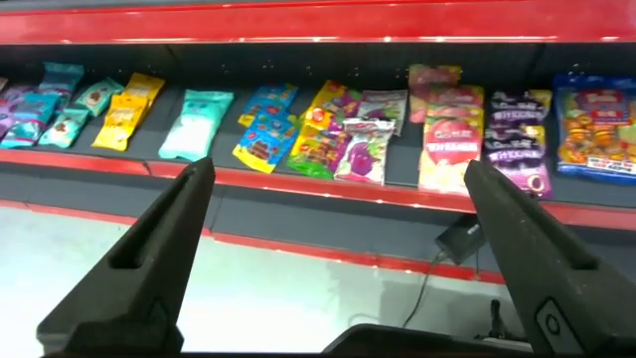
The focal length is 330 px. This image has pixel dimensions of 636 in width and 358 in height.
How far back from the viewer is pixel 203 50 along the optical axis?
840 mm

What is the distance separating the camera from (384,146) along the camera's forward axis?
679 millimetres

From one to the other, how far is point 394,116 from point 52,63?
3.500 feet

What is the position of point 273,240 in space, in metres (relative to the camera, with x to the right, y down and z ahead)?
(-0.144, 0.183, 1.097)

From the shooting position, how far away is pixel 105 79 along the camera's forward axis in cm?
93.2

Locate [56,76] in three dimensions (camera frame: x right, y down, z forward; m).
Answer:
(-0.795, -0.337, 0.979)

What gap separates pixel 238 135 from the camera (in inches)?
31.59

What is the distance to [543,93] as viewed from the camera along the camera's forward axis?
673 millimetres

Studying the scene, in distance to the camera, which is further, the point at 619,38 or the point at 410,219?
the point at 410,219

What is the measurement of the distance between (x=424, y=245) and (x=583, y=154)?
487mm

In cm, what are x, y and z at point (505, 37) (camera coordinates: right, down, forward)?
(18.4, -14.5, 31.2)

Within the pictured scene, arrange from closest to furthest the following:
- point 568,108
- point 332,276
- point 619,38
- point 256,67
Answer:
point 619,38 < point 568,108 < point 256,67 < point 332,276

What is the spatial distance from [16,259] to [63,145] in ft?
2.900

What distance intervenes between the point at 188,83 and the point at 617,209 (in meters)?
1.018

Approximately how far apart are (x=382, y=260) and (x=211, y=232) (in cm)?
60.6

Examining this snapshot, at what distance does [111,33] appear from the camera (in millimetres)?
432

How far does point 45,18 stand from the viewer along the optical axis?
1.420ft

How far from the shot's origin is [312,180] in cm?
70.6

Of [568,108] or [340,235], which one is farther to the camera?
[340,235]

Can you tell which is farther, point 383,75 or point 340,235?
point 340,235

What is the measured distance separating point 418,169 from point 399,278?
482mm

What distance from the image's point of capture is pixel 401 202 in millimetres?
685

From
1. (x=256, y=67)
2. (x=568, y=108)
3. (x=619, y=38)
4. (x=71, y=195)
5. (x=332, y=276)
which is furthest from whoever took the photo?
(x=71, y=195)
